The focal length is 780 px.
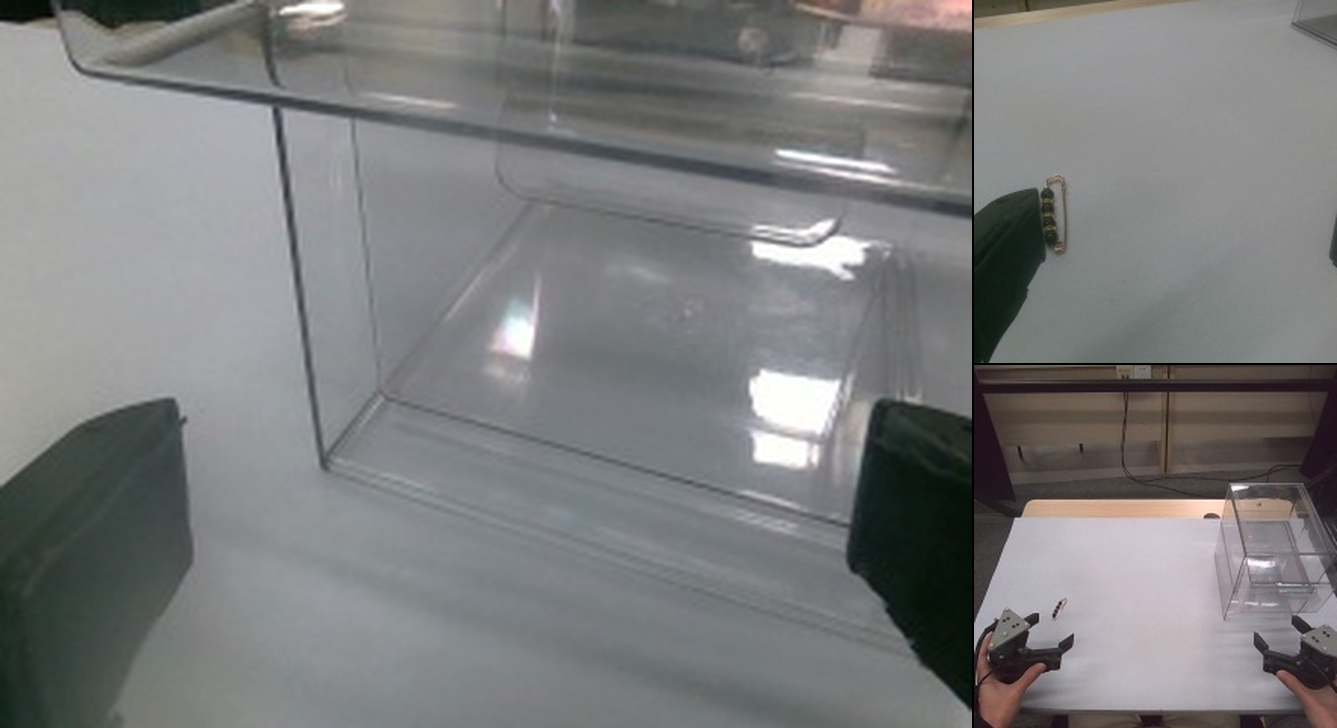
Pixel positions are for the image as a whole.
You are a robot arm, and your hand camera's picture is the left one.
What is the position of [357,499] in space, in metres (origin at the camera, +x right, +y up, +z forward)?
(-0.034, -0.035, 0.200)

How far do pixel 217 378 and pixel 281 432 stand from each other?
0.04 meters

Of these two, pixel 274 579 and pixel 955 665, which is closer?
pixel 955 665

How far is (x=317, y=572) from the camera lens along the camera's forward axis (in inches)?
7.12

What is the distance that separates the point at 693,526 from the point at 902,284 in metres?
0.15

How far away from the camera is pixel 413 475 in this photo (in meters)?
0.20

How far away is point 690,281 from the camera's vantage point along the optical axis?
283 millimetres

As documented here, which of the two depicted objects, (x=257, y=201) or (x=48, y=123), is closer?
(x=257, y=201)

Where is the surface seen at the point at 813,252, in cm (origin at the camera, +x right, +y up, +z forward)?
(12.4, 4.2, 30.4)

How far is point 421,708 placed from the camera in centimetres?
15.5

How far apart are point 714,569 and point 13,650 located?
0.16m

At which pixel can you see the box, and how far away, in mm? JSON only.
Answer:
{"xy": [657, 295], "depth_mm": 274}

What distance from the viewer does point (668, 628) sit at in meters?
0.17

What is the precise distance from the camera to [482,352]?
0.24 meters

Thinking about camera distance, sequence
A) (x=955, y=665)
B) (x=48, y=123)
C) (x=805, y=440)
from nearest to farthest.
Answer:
(x=955, y=665) < (x=805, y=440) < (x=48, y=123)

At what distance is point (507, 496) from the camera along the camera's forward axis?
19.9 cm

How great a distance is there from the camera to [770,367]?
0.803 ft

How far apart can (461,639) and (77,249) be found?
22.9 cm
